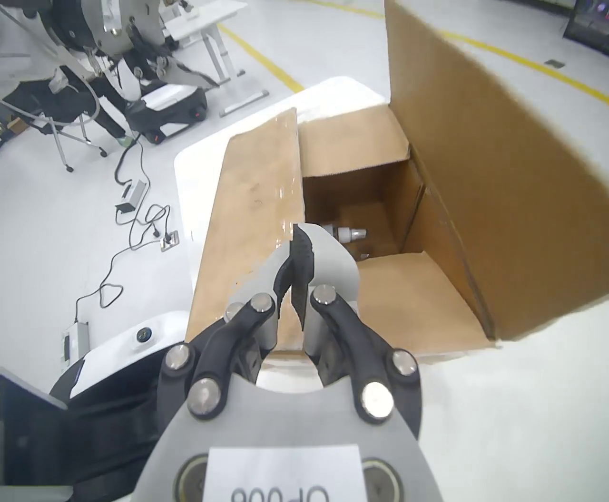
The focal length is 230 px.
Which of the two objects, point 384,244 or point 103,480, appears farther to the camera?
point 103,480

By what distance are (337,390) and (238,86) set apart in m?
2.758

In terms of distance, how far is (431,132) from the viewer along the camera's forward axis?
18.8cm

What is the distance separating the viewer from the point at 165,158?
1911mm

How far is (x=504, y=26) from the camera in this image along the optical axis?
67.14 inches

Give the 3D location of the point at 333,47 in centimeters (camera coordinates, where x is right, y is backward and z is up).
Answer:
(41.5, -215.8, 198.2)

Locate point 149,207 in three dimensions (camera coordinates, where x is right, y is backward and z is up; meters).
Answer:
(-1.038, -1.645, 0.281)

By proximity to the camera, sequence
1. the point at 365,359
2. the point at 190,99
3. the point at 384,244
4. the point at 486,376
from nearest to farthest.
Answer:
the point at 365,359
the point at 486,376
the point at 384,244
the point at 190,99

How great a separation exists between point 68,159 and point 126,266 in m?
1.931

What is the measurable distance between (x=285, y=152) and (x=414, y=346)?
0.237 meters

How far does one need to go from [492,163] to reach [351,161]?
147mm

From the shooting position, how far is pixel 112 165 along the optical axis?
2125 mm

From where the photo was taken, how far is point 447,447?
0.232 m

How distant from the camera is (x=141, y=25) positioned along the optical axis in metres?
0.188

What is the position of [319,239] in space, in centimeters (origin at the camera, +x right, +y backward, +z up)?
(1.2, -10.8, 0.3)

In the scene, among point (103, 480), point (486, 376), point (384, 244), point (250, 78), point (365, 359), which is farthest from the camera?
point (250, 78)

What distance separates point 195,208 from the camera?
53.6 cm

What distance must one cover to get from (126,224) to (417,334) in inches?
78.88

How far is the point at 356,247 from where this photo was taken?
375 millimetres

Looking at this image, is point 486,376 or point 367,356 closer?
point 367,356

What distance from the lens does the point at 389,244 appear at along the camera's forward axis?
0.353 meters

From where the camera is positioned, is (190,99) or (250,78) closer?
(190,99)

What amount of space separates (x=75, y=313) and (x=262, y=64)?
272.9cm
